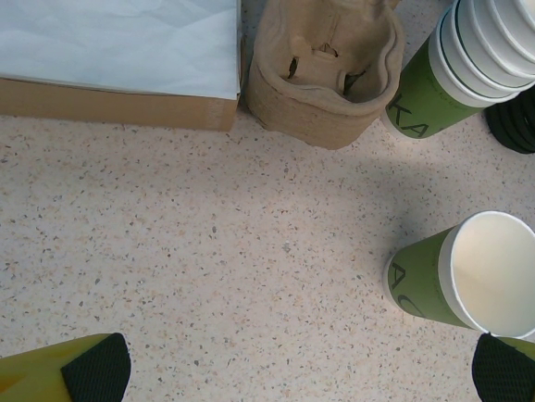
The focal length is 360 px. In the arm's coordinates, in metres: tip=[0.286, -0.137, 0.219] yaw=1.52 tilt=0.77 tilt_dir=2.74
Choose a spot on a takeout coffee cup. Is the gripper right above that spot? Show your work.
Takeout coffee cup: pixel (472, 273)
Going straight down, the gripper lands at: (217, 324)
Error right in the picture ≈ 0.211 m
Error up in the picture ≈ 0.044 m
Picture right, in the arm's axes = (cos(yaw), sin(yaw)) = (cos(1.52), sin(1.52)) = (0.051, 0.999)
Picture up, in the arm's axes = (-sin(yaw), cos(yaw)) = (-0.999, 0.051)
Move = error right * picture right + error up * picture up = 0.211 * (0.051, 0.999) + 0.044 * (-0.999, 0.051) = (-0.033, 0.213) m
Goal = tip + move = (0.286, -0.137) + (-0.033, 0.213) = (0.253, 0.076) m
Distance to move = sqrt((-0.033)^2 + 0.213^2) = 0.216 m
Lined up (within 0.02 m)? 0.216 >= 0.02, so no
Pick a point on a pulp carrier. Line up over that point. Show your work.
Pulp carrier: pixel (324, 74)
Going straight down, the gripper lands at: (217, 324)
Error right in the picture ≈ 0.066 m
Error up in the picture ≈ 0.198 m
Picture right, in the arm's axes = (cos(yaw), sin(yaw)) = (cos(1.52), sin(1.52)) = (0.051, 0.999)
Picture up, in the arm's axes = (-sin(yaw), cos(yaw)) = (-0.999, 0.051)
Move = error right * picture right + error up * picture up = 0.066 * (0.051, 0.999) + 0.198 * (-0.999, 0.051) = (-0.194, 0.076) m
Goal = tip + move = (0.286, -0.137) + (-0.194, 0.076) = (0.092, -0.061) m
Distance to move = sqrt((-0.194)^2 + 0.076^2) = 0.208 m
Lined up before the move (within 0.02 m)? 0.208 >= 0.02, so no
